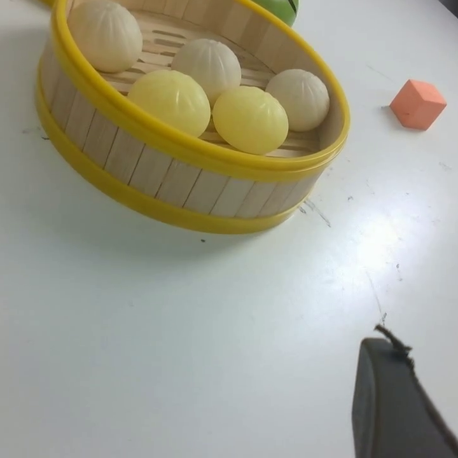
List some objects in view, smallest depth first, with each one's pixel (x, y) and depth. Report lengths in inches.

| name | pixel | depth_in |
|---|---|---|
| bamboo steamer basket | [163, 173] | 13.7 |
| yellow bun | [174, 98] | 14.2 |
| yellow bun | [249, 119] | 15.4 |
| orange cube | [418, 104] | 23.2 |

